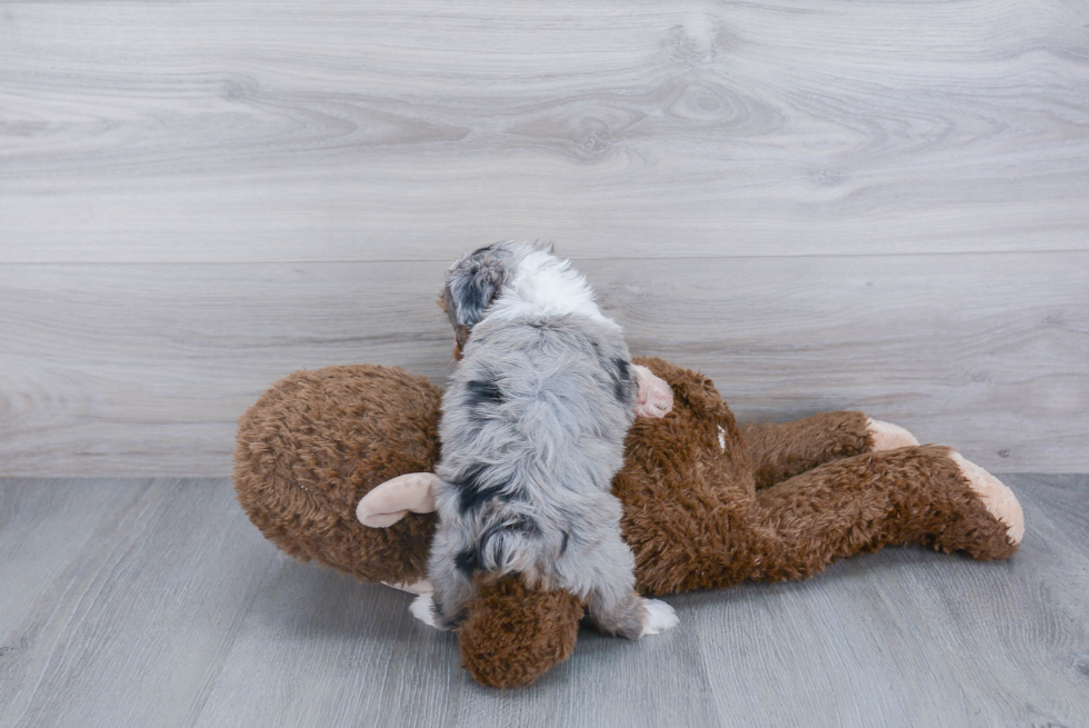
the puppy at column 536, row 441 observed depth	67 cm.
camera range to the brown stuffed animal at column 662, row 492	77 cm.
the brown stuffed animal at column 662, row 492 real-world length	59 cm.
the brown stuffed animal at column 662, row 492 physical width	23 cm.
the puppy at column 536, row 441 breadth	16 cm.
